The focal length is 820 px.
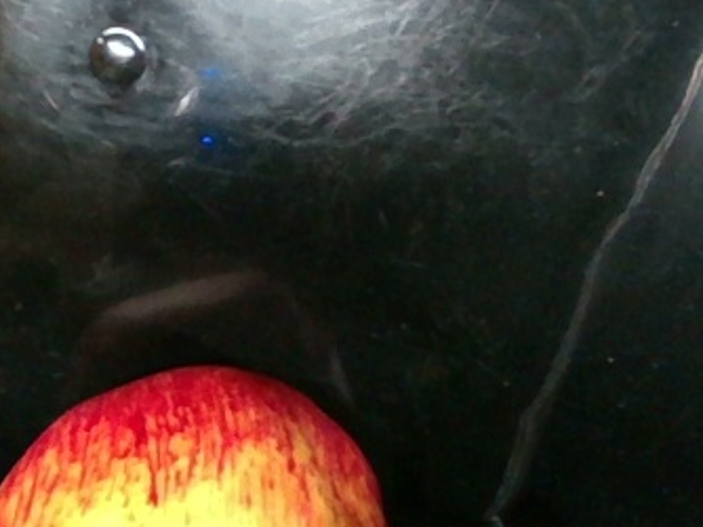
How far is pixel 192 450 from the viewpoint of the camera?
11.5 centimetres

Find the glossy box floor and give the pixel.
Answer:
(474, 154)

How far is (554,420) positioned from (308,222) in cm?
6.2

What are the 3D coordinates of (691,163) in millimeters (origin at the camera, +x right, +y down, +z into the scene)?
(59, -18, 152)

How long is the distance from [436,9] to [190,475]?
0.278 ft

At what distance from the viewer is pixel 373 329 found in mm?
152

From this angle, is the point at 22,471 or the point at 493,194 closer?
the point at 22,471

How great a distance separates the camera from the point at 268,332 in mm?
149

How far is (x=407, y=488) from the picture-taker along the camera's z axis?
162mm

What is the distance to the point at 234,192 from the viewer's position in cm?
14.2

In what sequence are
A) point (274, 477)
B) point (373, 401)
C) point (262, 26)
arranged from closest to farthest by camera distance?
point (274, 477), point (262, 26), point (373, 401)

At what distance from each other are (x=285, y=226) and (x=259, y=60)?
0.096 feet

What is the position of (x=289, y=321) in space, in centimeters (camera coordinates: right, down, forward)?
(-1.2, 1.1, 14.9)

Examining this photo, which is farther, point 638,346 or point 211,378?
point 638,346

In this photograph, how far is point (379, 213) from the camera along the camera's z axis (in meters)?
0.146

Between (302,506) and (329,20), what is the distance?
78 millimetres

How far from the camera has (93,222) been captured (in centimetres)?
13.9

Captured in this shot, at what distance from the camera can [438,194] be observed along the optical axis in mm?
147
